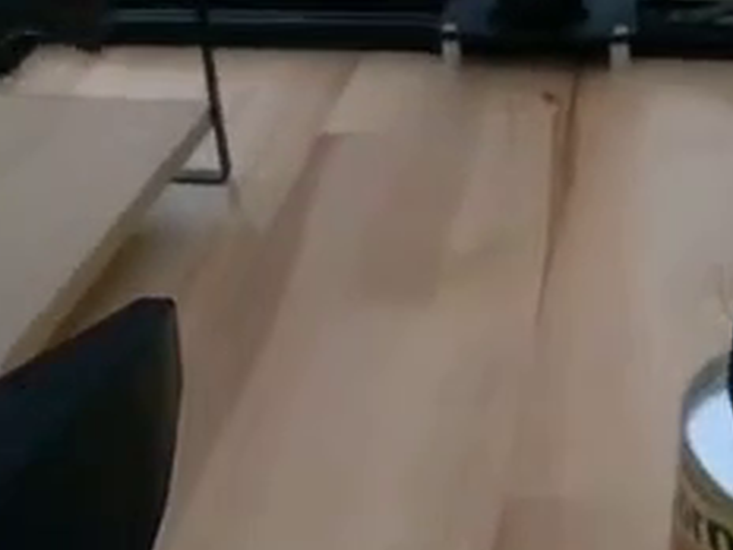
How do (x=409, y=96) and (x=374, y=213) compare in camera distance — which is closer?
(x=374, y=213)

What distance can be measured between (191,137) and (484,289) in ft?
0.563

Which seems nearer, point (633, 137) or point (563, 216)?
point (563, 216)

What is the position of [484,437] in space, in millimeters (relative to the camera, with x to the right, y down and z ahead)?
(45, 60, 391)

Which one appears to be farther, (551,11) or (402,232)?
(551,11)

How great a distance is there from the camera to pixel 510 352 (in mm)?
430

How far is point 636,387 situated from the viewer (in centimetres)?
40.7

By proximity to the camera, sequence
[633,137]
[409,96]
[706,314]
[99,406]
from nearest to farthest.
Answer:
[99,406] → [706,314] → [633,137] → [409,96]

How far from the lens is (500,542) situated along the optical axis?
1.156ft

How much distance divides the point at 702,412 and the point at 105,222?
285 mm

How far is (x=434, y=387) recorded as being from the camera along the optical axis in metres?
0.416

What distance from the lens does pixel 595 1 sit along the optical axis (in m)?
0.664

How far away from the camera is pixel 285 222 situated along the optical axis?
1.721ft

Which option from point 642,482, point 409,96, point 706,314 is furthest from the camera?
point 409,96

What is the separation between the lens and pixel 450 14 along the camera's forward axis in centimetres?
67.6

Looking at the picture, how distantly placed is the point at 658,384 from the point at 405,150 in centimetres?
22.6

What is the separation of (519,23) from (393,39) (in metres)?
0.088

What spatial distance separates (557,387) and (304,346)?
10.8cm

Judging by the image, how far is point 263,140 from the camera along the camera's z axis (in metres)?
0.598

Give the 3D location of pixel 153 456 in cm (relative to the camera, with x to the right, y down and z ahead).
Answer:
(-2.0, 1.7, 9.7)

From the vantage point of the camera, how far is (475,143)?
57.6 cm

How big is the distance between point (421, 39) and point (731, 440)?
1.586 ft

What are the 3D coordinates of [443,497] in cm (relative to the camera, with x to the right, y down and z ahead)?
(2.8, 7.8, 37.0)
